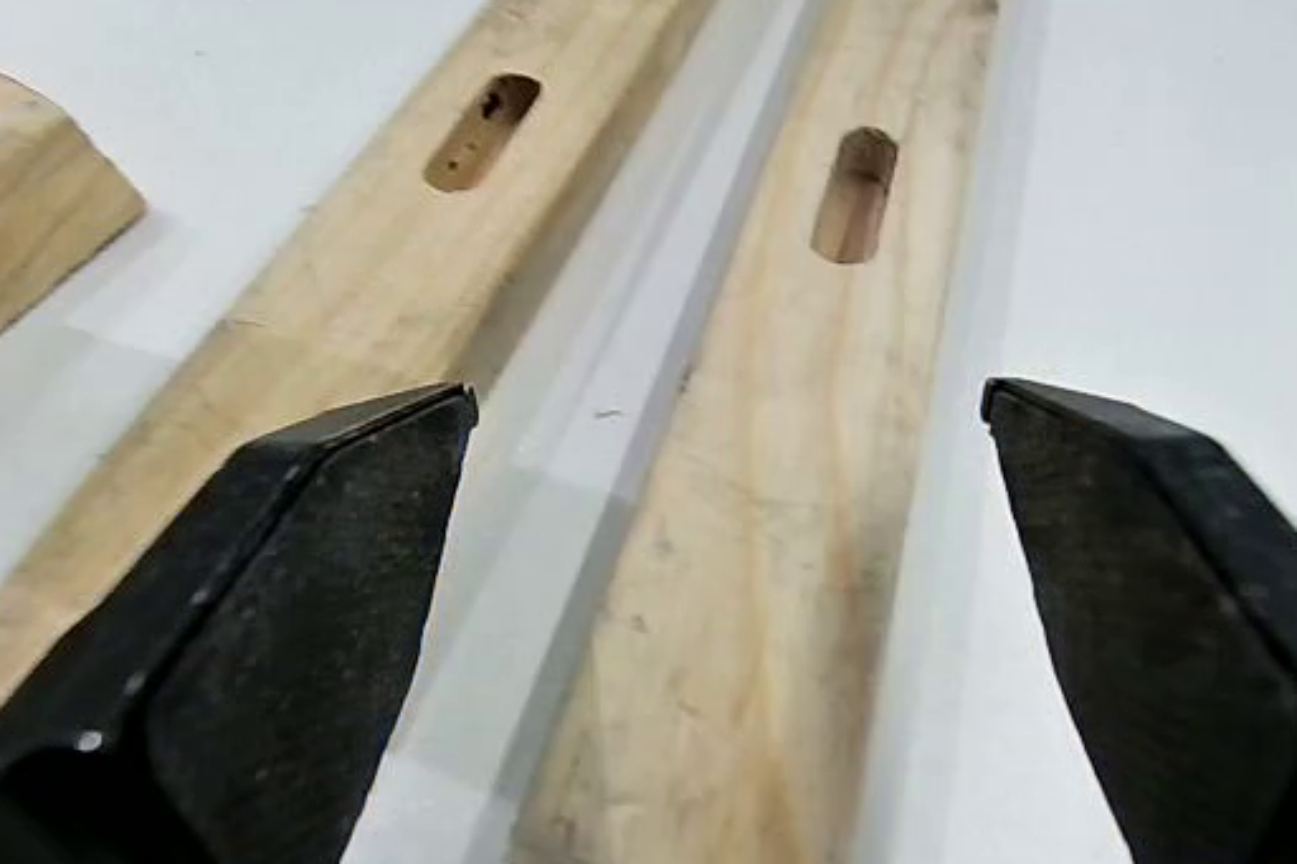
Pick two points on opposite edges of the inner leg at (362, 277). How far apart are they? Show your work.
True size ≈ 3.8 cm
Opposite edges: (300, 224), (472, 370)
Size in pixels = sqrt((472 - 300)^2 + (370 - 224)^2) = 226 px
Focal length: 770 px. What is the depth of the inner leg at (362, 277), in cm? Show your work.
Distance from the camera = focal length * true size / size in pixels = 770 * 3.8 / 226 = 12.9 cm
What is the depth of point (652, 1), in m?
0.16
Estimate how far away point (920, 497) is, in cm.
12.9
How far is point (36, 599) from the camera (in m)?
0.10
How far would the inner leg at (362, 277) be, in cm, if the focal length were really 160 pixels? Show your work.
Distance from the camera = focal length * true size / size in pixels = 160 * 3.8 / 226 = 2.7 cm
